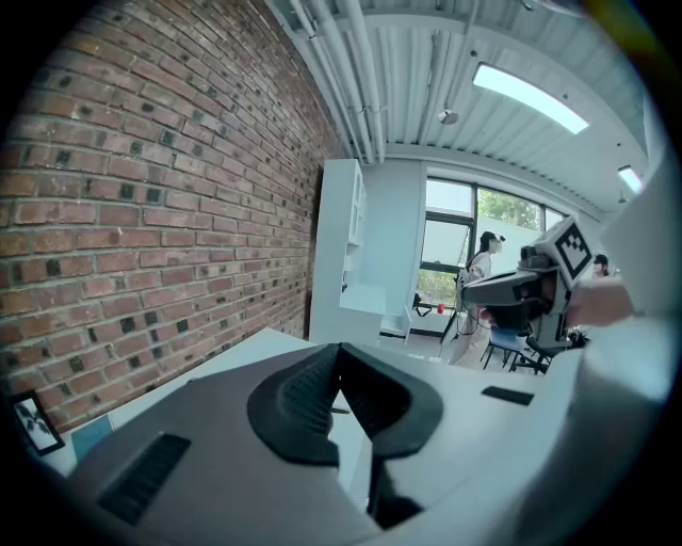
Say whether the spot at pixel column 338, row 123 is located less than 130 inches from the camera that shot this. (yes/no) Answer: yes
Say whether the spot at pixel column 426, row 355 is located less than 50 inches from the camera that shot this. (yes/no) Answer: no
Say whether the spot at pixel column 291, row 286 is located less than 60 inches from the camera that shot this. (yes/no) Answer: yes
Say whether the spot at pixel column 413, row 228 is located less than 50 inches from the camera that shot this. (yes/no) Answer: no
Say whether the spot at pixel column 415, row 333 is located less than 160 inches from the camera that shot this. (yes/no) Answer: yes
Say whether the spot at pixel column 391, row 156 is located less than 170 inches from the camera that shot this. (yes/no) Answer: yes
